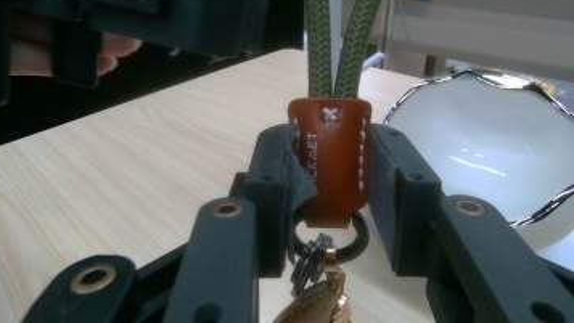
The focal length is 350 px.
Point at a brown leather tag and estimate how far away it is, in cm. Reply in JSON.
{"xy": [328, 119], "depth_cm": 7.8}
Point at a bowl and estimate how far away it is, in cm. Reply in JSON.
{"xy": [504, 143], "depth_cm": 26.0}
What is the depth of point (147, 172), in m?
0.342
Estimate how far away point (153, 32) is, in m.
0.087
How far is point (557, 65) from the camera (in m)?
1.320
